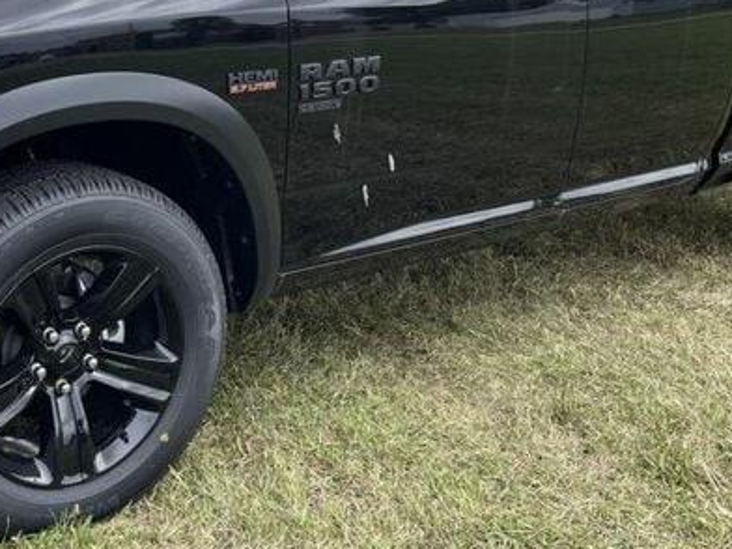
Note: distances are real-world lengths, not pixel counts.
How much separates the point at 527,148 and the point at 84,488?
1.53 metres

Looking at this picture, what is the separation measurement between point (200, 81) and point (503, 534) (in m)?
1.21

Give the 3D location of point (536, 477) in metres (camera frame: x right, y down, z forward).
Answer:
(0.41, 0.48, 3.17)

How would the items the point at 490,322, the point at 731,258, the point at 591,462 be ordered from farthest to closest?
the point at 731,258
the point at 490,322
the point at 591,462

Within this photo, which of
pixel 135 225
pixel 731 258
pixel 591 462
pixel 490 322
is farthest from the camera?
pixel 731 258

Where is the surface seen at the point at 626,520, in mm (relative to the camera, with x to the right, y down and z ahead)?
(586, 553, 3031)

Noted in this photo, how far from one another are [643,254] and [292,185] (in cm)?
230

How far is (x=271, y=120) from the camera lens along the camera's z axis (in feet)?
9.26

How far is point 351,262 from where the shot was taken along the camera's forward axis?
319 centimetres

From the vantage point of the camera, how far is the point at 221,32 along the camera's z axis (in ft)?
8.78

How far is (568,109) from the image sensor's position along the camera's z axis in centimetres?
352

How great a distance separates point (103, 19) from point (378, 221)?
0.99m

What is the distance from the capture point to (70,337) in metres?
2.63

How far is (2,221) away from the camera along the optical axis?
7.95ft

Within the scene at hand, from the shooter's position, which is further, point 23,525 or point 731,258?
point 731,258

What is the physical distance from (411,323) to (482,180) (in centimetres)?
76

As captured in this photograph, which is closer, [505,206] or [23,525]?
[23,525]

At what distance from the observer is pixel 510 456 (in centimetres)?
326

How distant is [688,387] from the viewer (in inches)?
147

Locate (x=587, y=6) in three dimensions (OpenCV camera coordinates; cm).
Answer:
(61, -74, 346)

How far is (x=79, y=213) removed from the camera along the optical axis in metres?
2.50

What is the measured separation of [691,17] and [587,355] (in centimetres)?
105

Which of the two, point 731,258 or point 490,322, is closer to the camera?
point 490,322
